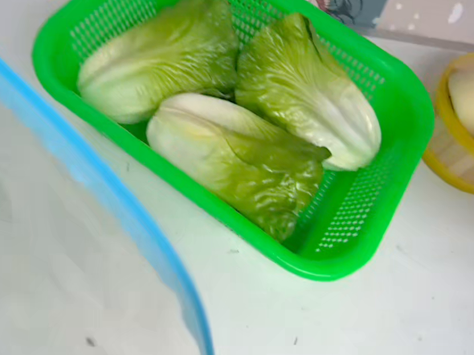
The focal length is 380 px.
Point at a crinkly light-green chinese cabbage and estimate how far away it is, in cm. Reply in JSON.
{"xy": [175, 53], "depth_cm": 38.5}
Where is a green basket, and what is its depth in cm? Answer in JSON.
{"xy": [358, 198], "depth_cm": 41.3}
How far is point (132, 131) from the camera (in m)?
0.437
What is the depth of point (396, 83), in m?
0.422
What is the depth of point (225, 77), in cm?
40.1
